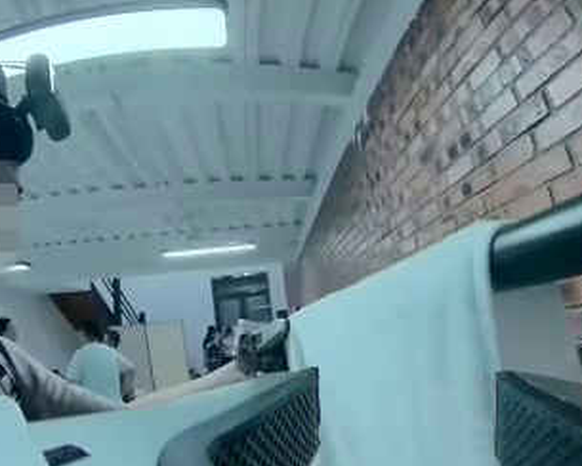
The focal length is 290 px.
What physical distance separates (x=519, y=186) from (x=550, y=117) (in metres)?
0.154

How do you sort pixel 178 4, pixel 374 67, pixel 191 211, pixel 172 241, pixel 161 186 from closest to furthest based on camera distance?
pixel 178 4, pixel 374 67, pixel 161 186, pixel 191 211, pixel 172 241

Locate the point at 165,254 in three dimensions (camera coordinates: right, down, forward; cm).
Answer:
(-158.0, 26.5, 377.9)

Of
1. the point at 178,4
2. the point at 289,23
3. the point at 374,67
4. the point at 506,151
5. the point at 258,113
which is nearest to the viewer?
the point at 506,151

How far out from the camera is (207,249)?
3789mm

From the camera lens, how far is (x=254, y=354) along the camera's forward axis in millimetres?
475

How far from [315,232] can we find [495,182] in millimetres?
2353

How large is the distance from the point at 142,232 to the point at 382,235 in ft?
12.727

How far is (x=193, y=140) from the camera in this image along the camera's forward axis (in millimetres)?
2335

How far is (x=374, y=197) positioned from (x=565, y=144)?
0.947m

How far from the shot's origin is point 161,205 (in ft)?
9.938

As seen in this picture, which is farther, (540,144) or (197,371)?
(197,371)

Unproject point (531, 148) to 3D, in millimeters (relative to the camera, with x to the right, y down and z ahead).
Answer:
(447, -173, 412)

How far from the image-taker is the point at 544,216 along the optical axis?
67 mm

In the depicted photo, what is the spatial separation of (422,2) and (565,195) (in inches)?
32.66

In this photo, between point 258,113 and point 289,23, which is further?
point 258,113

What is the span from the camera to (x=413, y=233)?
941 millimetres

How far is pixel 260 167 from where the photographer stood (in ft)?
9.224

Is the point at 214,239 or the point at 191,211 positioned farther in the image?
the point at 214,239

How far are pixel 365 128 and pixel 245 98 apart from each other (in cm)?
73.8

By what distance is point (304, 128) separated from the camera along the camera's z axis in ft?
7.405

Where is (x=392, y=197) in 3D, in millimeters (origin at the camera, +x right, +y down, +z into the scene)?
(391, -142, 1093)

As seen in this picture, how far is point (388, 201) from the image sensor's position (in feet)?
3.711
